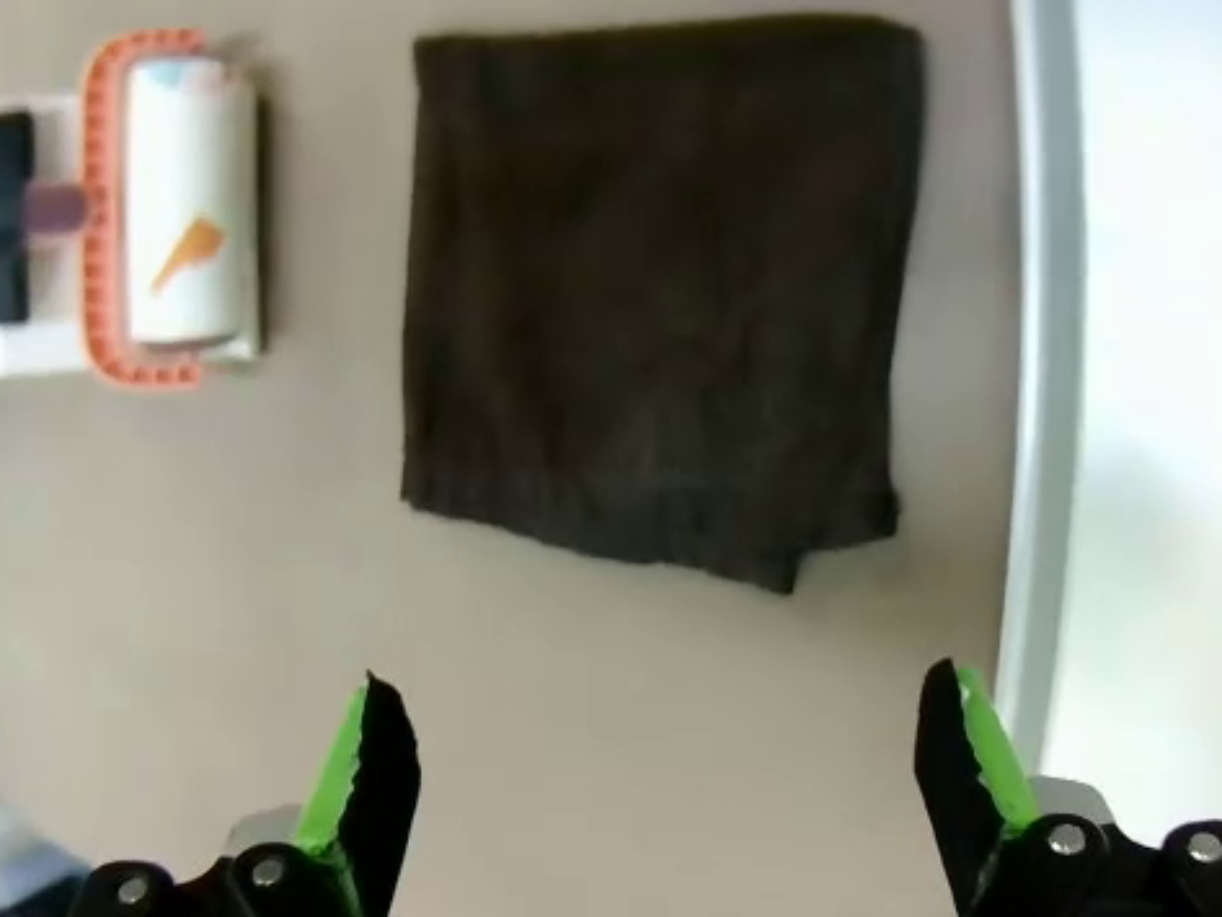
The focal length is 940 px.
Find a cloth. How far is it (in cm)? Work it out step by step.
Position in the image: (654, 285)
Edge pixels: (651, 562), (672, 25)
Size in pixels = √((672 − 651)² + (562 − 25)²) = 537 px
Actual size ≈ 16.8 cm
Depth = focal length × actual size ÷ size in pixels = 940 × 16.8 ÷ 537 = 29.4 cm
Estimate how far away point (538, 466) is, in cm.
30.4
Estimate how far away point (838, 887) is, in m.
0.289
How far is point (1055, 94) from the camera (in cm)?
21.7
